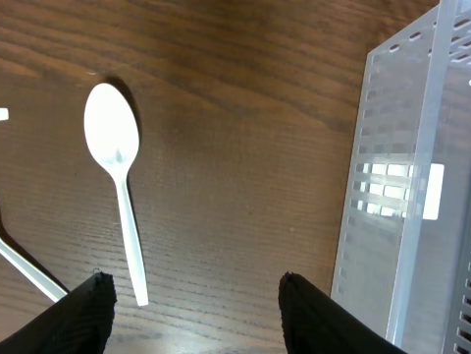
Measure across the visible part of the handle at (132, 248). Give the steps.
True size ≈ 10.0 cm
Edges: (120, 179), (143, 305)
Apparent size = sqrt((143 - 120)^2 + (305 - 179)^2) = 128 px
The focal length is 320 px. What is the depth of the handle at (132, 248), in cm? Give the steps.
Depth = focal length * true size / apparent size = 320 * 10.0 / 128 = 25.0 cm
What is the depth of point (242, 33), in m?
0.24
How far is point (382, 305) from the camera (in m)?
0.18
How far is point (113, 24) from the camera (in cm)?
23.3
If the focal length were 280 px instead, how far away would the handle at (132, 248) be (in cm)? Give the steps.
Depth = focal length * true size / apparent size = 280 * 10.0 / 128 = 21.9 cm
